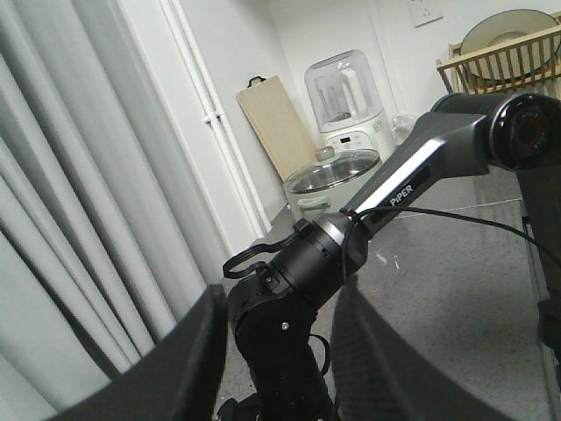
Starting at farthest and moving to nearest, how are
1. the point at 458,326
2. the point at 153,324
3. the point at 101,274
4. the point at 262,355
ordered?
the point at 153,324
the point at 101,274
the point at 458,326
the point at 262,355

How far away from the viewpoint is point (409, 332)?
629 mm

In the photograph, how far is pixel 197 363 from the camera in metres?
0.09

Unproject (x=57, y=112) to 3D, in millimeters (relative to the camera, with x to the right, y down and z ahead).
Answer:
(-383, -138, 746)

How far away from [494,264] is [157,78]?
768 millimetres

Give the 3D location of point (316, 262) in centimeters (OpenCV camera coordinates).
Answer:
(2.8, 5.4, 33.4)

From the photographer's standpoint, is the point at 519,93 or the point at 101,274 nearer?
the point at 519,93

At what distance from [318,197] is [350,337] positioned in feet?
2.72

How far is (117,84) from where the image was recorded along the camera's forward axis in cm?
88.2

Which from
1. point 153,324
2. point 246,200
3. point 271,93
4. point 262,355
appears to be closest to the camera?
point 262,355

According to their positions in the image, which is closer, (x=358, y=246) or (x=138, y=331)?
(x=358, y=246)

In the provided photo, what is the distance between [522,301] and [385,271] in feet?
0.78

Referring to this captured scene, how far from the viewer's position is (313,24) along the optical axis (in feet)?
4.82

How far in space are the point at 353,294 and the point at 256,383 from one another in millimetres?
273

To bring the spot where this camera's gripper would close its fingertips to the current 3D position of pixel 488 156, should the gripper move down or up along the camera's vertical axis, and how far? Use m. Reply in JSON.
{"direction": "up", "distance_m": 0.061}

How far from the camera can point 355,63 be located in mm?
1283

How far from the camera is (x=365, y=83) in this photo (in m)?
1.30

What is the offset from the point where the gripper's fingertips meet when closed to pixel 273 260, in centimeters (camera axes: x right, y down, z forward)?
(-0.6, 2.4, 24.6)

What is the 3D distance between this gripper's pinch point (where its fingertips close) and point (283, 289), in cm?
22.1

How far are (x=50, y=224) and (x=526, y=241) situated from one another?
0.79 m

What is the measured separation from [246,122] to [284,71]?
0.36 metres

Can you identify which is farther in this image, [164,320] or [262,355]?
[164,320]

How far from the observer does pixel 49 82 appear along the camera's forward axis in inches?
29.29

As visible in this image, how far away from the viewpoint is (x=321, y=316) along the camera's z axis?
739 mm

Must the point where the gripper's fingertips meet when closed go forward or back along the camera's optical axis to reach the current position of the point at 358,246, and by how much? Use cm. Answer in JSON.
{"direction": "forward", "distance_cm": 22.2}

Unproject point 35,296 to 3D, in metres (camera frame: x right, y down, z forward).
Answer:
(-0.382, 0.161, 0.679)

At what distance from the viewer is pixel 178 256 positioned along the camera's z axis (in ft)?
3.07
